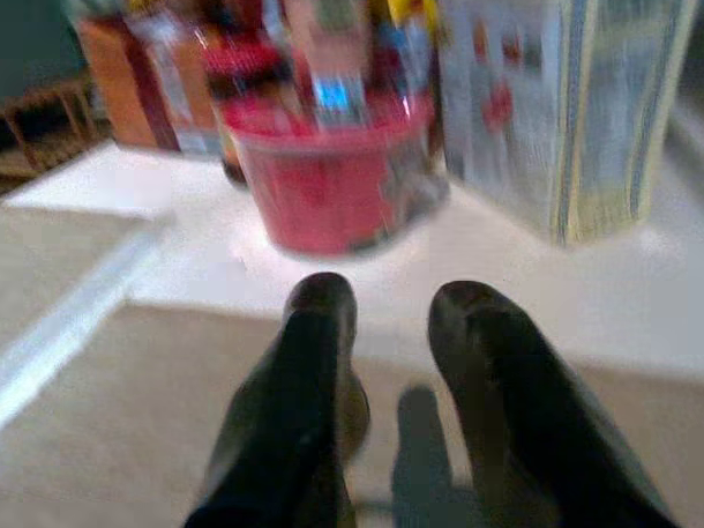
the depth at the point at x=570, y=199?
27.8cm
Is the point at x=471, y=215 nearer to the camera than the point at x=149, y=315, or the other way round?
The point at x=149, y=315
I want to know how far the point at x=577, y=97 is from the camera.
24.3cm
